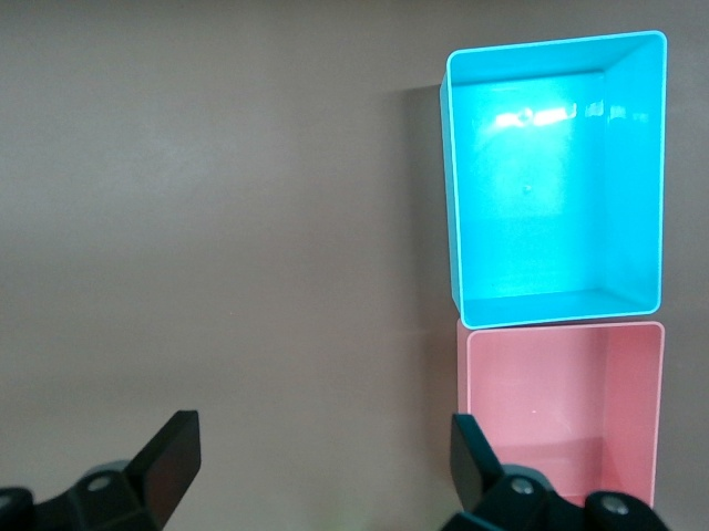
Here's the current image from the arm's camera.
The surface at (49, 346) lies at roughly 63.4 cm from the camera.
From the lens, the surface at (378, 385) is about 63.8 cm away.
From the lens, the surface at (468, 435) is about 13.0 cm away.
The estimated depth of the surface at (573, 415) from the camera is 63.9 cm.
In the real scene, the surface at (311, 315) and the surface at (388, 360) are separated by 13.0 cm, point to point.
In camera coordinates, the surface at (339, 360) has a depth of 63.2 cm.
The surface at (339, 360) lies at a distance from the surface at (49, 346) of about 43.4 cm.
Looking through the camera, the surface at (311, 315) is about 62.2 cm away.
